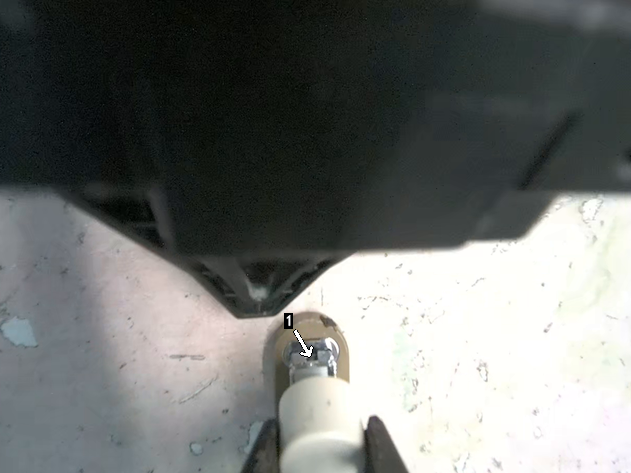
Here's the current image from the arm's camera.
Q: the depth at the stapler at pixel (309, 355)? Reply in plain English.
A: The stapler at pixel (309, 355) sits about 10.9 cm away.
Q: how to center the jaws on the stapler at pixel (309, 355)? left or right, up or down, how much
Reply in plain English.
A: The offset is 0.2 cm left and 0.7 cm up.
